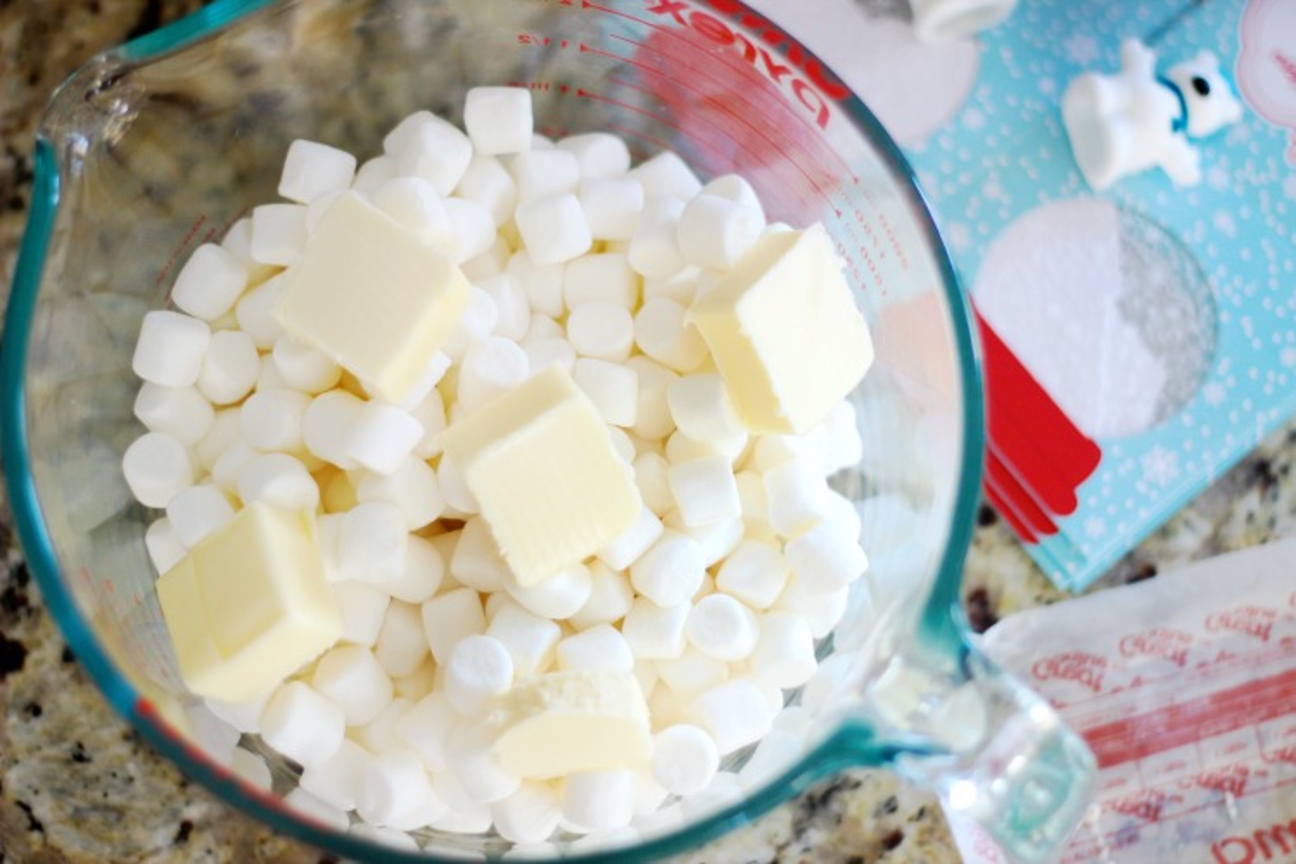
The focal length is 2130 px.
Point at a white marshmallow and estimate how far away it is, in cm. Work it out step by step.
Pixel: (717, 230)
Edges: (676, 239), (764, 222)
Size in pixels = √((764 − 676)² + (239 − 222)²) = 90 px
Physical size ≈ 1.6 cm
Depth = focal length × physical size / size in pixels = 2130 × 1.6 / 90 = 37.9 cm
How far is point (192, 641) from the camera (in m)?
0.370
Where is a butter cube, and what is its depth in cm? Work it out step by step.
Pixel: (545, 476)
Edges: (507, 391), (581, 559)
Size in pixels = √((581 − 507)² + (559 − 391)²) = 184 px
Physical size ≈ 3.2 cm
Depth = focal length × physical size / size in pixels = 2130 × 3.2 / 184 = 37.0 cm
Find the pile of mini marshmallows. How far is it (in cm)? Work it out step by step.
Pixel: (420, 519)
Edges: (322, 146), (679, 814)
Size in pixels = √((679 − 322)² + (814 − 146)²) = 757 px
Physical size ≈ 14.0 cm
Depth = focal length × physical size / size in pixels = 2130 × 14.0 / 757 = 39.4 cm
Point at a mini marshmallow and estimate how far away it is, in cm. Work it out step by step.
Pixel: (303, 724)
Edges: (270, 700), (337, 749)
Size in pixels = √((337 − 270)² + (749 − 700)²) = 83 px
Physical size ≈ 1.5 cm
Depth = focal length × physical size / size in pixels = 2130 × 1.5 / 83 = 38.5 cm
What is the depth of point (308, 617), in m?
0.361
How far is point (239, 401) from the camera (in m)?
0.406
